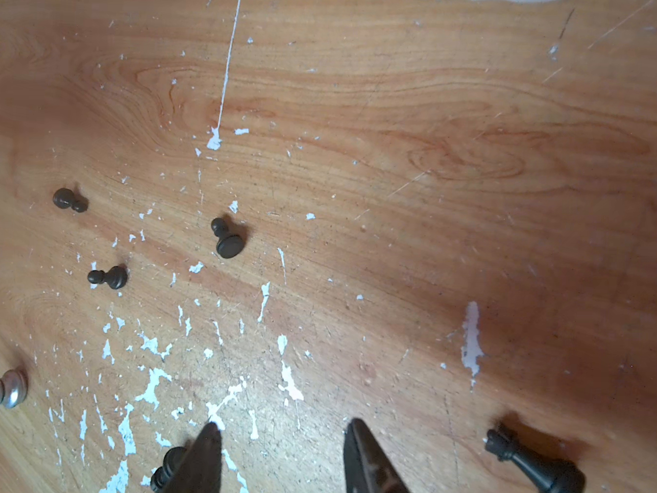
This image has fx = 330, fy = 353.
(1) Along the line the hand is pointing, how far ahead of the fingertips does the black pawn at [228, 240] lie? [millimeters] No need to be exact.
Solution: 107 millimetres
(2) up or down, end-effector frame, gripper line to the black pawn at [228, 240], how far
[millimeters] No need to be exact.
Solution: up by 9 millimetres
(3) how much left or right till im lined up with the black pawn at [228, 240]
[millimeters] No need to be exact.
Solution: left by 33 millimetres
